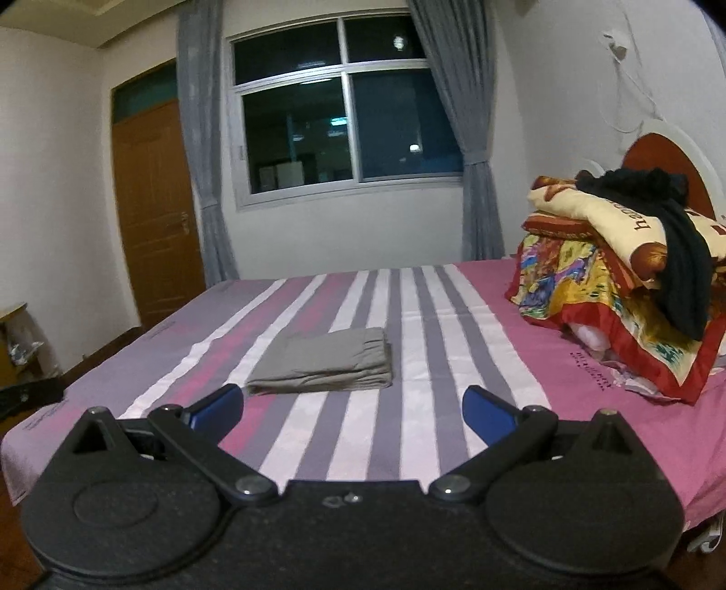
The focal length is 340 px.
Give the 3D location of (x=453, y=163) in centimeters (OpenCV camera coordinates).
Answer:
(67.4, -103.1, 213.3)

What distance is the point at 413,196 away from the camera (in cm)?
218.5

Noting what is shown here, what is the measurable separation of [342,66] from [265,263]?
5.035 ft

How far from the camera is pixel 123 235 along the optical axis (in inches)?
85.27

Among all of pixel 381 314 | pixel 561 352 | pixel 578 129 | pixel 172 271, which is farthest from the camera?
pixel 172 271

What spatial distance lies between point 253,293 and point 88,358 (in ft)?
5.627

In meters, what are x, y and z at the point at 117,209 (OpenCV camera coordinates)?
(-1.888, -0.804, 2.095)

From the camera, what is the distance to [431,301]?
1.101m

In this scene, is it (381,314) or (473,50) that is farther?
(473,50)

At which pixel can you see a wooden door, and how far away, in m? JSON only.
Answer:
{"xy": [156, 213], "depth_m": 2.140}

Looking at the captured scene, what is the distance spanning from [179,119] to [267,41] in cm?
87.4

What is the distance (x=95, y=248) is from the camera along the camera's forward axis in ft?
6.479

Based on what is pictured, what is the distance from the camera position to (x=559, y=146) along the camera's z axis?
1.504 m

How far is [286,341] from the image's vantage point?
880 mm

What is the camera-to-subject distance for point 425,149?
212.0 centimetres

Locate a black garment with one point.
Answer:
(680, 254)

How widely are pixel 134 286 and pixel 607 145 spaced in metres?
3.208

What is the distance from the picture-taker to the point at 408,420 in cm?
54.6
